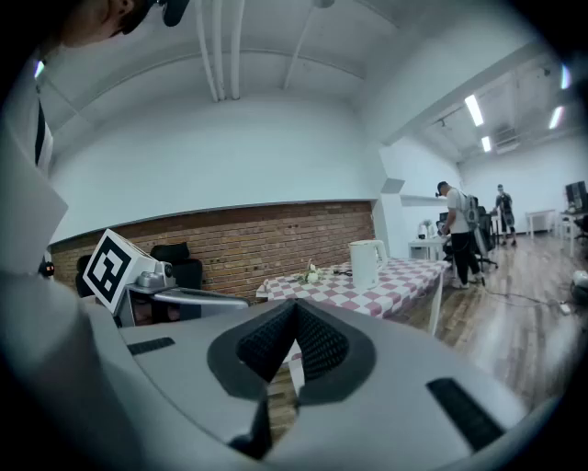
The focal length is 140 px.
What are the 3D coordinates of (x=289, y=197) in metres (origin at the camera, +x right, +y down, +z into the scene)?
(-0.053, -0.338, 1.261)

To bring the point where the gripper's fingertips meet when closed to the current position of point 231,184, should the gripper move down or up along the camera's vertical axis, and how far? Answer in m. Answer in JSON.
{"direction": "up", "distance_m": 0.489}

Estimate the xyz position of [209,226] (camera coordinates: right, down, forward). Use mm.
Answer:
(-805, -65, 1168)

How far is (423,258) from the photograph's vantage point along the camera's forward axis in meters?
1.75

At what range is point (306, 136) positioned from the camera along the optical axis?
1.37 metres

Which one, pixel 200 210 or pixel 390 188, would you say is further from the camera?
pixel 390 188

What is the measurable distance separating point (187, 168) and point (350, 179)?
1683 millimetres

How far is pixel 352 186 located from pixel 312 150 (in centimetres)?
59.5

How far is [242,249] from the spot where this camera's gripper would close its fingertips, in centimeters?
123.5

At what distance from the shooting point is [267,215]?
132.6 centimetres

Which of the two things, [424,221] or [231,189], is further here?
[424,221]

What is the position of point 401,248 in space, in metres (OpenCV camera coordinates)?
(1.364, 0.196, 1.540)

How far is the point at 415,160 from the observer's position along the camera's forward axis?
1.98 m

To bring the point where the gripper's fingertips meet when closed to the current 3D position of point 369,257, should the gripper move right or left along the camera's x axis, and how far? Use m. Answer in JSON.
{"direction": "right", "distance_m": 0.400}

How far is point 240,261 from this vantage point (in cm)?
122.3

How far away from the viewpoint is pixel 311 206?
1.46 meters

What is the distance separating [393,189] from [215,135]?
7.034ft

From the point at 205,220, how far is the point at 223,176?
1.448ft

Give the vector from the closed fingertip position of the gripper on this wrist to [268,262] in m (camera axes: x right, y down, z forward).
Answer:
(-0.249, 0.223, 1.187)

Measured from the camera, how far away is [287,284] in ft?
3.14

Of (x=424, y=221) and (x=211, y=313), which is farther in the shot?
(x=424, y=221)

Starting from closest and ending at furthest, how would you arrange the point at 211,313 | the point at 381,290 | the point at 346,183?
the point at 211,313
the point at 381,290
the point at 346,183

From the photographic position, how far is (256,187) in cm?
118.5

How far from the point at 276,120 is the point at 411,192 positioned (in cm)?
221.1

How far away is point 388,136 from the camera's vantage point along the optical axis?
4.215ft

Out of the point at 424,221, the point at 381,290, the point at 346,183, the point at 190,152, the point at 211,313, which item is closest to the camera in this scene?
the point at 211,313

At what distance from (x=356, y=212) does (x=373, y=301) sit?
1291 mm
